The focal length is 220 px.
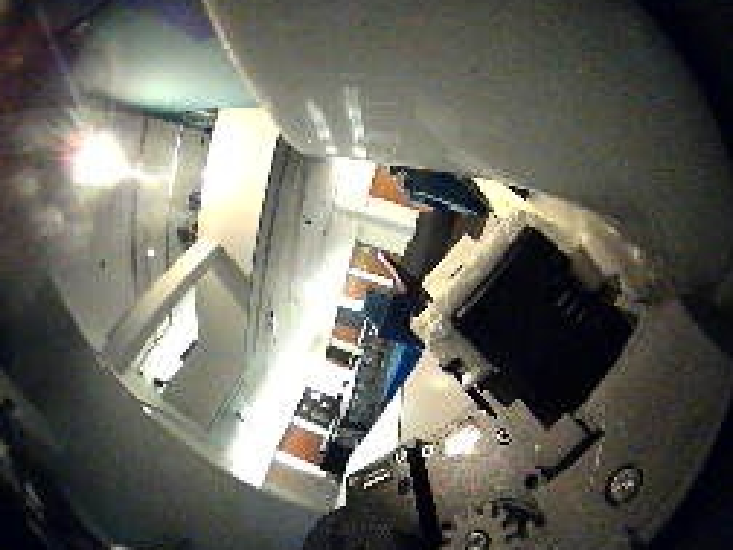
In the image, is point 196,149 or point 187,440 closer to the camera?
point 187,440

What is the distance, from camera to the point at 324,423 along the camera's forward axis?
16.580 ft

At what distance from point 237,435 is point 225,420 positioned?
555 millimetres

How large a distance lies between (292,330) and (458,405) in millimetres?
5776

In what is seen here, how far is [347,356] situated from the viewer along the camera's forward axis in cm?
585.8

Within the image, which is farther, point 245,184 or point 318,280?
point 318,280

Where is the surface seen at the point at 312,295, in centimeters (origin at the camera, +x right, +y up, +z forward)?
(-146.0, -55.8, 588.9)

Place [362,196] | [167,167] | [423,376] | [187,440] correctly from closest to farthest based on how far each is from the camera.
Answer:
[423,376], [187,440], [167,167], [362,196]

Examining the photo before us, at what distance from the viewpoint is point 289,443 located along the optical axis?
4.386 metres

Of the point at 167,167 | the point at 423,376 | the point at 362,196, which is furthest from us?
the point at 362,196

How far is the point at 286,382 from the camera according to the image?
5.491m

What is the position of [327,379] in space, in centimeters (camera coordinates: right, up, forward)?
(-104.2, -288.4, 564.0)

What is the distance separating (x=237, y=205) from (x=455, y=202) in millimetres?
3398

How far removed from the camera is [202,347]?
3.583 m

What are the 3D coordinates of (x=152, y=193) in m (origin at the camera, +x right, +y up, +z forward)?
(-4.209, 1.669, 3.019)

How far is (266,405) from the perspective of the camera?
15.803 feet

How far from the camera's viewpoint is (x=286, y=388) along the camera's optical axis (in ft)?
17.796

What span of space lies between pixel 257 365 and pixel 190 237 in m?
3.127

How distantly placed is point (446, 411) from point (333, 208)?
19.314 ft

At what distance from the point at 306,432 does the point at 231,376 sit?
2651 millimetres

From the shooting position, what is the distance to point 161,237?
11.310 feet

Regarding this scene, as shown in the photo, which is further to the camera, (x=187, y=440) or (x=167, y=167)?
(x=167, y=167)

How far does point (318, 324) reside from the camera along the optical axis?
5.890m
